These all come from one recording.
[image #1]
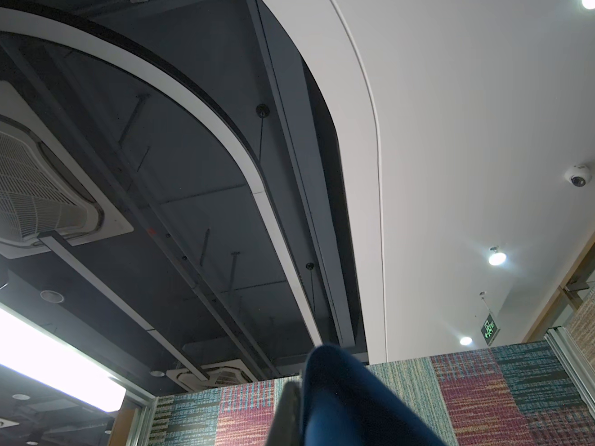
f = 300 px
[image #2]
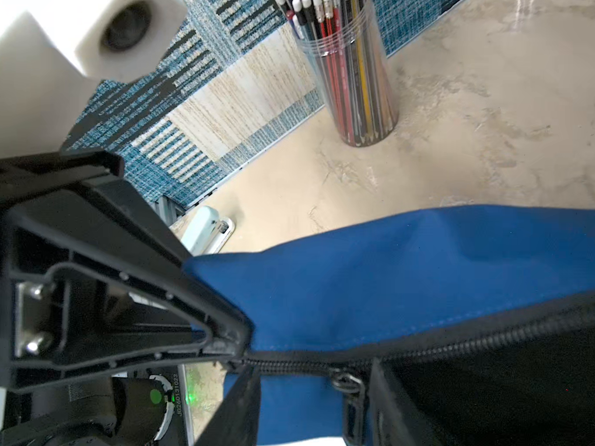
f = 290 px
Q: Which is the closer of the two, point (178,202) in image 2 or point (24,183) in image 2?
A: point (24,183) in image 2
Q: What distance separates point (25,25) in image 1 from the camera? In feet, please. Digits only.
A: 4.1
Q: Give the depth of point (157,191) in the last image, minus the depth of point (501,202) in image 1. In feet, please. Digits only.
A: -4.5
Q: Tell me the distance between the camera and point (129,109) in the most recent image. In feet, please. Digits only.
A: 1.4
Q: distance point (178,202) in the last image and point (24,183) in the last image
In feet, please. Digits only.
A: 1.6
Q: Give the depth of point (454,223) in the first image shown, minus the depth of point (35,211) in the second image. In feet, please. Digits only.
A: 6.4
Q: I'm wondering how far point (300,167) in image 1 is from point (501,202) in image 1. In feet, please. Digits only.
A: 4.5
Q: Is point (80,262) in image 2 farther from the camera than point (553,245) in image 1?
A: Nope.
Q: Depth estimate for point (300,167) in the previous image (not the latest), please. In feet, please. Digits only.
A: 7.4
